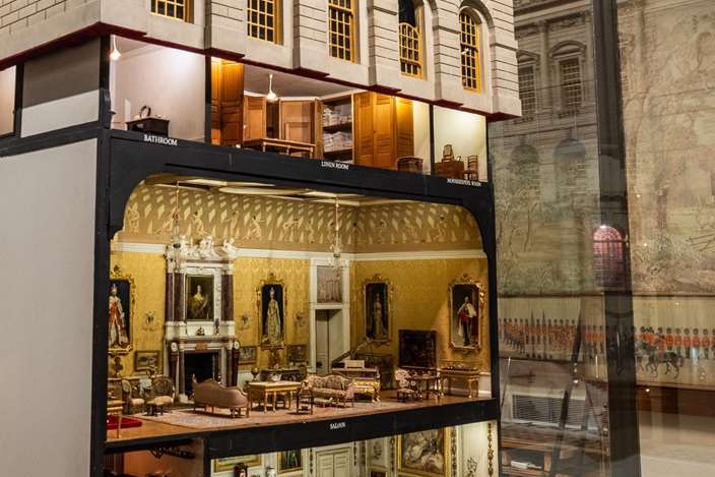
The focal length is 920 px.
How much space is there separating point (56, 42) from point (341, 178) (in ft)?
11.5

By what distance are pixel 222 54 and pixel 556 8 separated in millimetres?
4314

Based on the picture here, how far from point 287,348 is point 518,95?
465cm

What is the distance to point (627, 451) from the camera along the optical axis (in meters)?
3.65

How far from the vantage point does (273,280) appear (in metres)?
13.0

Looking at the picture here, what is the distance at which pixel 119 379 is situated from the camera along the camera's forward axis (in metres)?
10.1

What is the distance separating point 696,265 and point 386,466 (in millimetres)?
10731

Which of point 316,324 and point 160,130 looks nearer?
point 160,130

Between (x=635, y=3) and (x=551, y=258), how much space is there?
357 cm

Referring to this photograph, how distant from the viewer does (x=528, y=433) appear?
811cm

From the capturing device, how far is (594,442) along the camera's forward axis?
180 inches

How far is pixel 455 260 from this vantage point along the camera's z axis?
12660 millimetres

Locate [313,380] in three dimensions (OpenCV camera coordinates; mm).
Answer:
(-576, 1719, 11459)

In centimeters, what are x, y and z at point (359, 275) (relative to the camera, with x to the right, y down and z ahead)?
(-2, 53, 1396)

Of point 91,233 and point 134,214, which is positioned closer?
point 91,233

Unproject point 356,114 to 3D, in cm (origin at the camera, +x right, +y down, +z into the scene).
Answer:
(-3, -156, 1162)

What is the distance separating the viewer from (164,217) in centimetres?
1150

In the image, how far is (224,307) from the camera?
1219cm

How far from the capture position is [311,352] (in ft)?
44.5

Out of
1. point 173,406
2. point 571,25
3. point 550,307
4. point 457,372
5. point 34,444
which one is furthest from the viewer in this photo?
point 457,372

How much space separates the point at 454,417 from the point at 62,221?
5688 millimetres

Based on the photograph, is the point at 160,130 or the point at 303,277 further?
the point at 303,277

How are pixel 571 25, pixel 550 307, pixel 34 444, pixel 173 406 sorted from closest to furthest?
pixel 571 25
pixel 550 307
pixel 34 444
pixel 173 406
